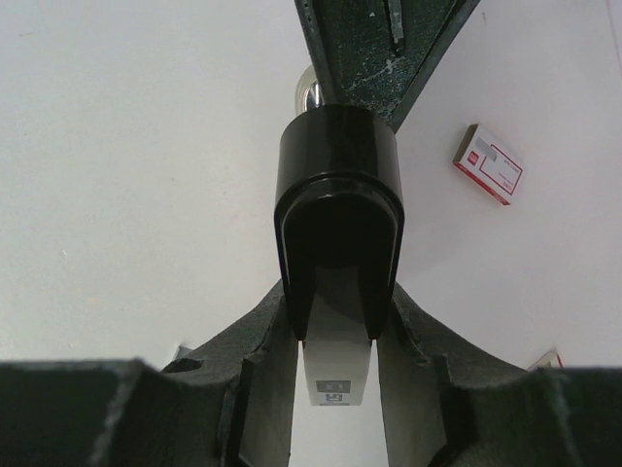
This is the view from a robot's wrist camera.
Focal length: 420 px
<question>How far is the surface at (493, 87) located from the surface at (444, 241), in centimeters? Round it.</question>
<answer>15</answer>
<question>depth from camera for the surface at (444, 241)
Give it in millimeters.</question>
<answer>344</answer>
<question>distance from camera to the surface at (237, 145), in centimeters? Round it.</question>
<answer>28</answer>
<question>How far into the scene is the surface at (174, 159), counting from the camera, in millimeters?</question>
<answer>267</answer>
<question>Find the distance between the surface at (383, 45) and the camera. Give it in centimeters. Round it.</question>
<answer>11</answer>
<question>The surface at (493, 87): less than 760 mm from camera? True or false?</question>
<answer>True.</answer>
